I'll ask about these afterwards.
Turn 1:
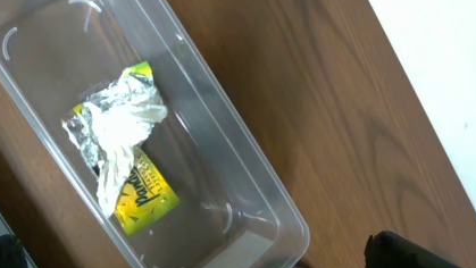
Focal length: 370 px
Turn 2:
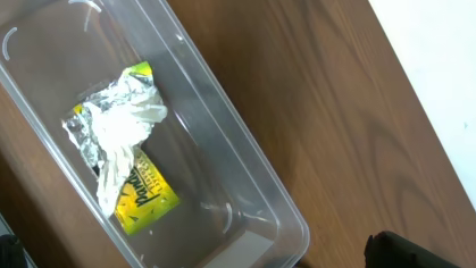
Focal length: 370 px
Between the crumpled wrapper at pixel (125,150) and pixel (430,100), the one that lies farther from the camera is pixel (430,100).
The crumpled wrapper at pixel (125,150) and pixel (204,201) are 12 cm apart.
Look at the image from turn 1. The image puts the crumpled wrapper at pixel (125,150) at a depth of 30 cm.
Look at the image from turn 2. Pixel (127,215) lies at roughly 33 cm from the camera.
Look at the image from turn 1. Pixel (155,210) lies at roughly 34 cm from the camera.
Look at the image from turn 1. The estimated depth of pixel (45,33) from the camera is 32 cm.
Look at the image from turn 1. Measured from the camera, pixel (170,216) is 37 cm away.
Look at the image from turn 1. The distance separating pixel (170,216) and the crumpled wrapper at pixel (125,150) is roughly 10 cm.
